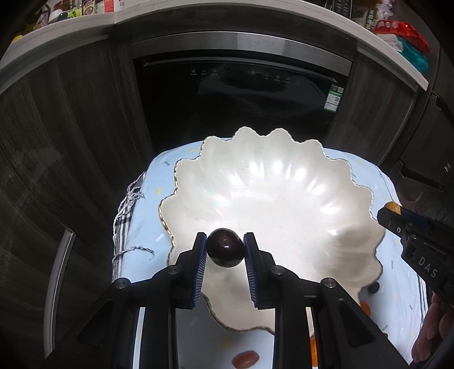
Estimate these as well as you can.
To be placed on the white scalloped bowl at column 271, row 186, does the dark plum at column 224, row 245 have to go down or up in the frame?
Up.
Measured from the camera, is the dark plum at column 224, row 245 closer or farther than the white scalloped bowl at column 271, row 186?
Closer.
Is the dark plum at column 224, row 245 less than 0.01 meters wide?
Nope.
